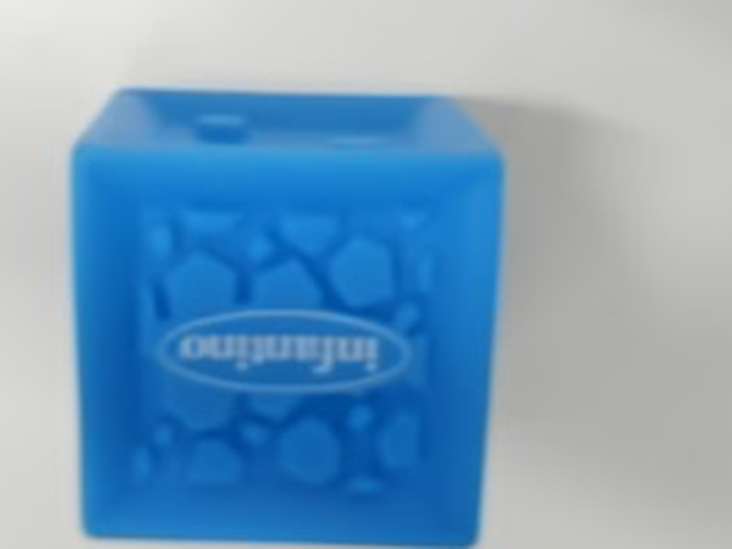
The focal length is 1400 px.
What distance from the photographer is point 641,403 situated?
241 mm

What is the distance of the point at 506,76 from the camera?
0.23 metres

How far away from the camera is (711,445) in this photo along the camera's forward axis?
243 millimetres

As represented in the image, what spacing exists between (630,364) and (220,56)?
3.36 inches

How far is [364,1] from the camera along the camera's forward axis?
222mm

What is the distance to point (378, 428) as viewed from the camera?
18.5 centimetres

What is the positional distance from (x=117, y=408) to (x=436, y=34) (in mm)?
82

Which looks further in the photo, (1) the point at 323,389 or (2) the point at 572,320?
(2) the point at 572,320

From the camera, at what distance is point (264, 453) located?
7.29 inches

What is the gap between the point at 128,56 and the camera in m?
0.22

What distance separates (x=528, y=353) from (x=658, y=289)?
2.4 centimetres

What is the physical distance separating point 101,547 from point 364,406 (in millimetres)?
79

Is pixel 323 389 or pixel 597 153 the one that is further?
pixel 597 153

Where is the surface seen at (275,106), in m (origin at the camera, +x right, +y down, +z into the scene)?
(-0.014, -0.026, 0.219)

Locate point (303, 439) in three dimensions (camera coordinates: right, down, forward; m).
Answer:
(-0.008, 0.022, 0.185)

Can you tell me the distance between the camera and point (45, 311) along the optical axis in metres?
0.23

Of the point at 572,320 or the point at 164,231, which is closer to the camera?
the point at 164,231

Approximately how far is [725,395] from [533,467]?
3.4 cm

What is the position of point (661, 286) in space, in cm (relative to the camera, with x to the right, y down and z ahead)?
(4.8, 0.2, 23.6)

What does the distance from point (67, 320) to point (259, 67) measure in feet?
0.17

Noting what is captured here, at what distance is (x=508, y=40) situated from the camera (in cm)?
22.5
